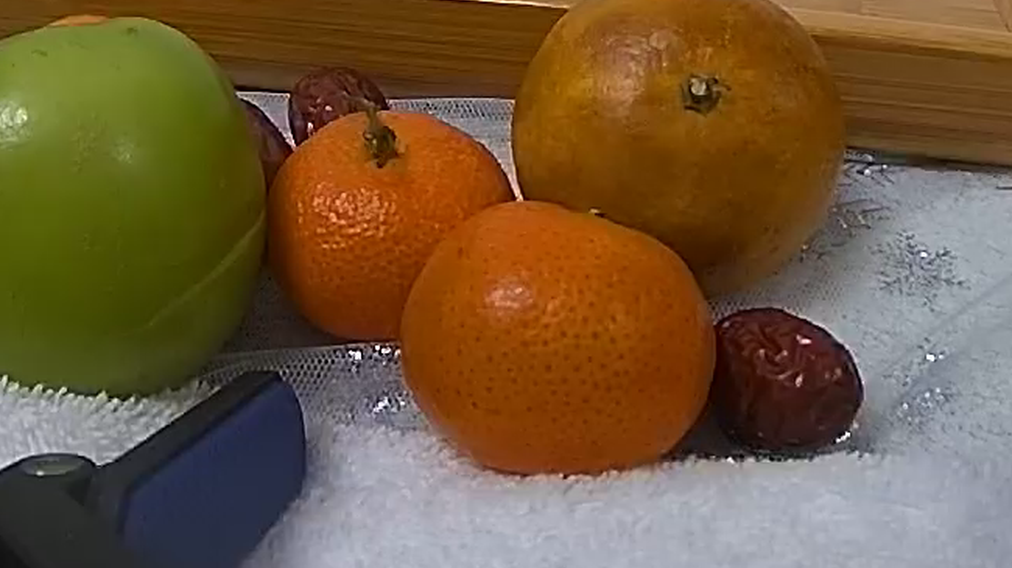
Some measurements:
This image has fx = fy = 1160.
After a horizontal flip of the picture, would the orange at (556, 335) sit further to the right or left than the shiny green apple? left
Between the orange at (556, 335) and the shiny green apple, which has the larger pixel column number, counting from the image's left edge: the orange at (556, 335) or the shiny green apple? the orange
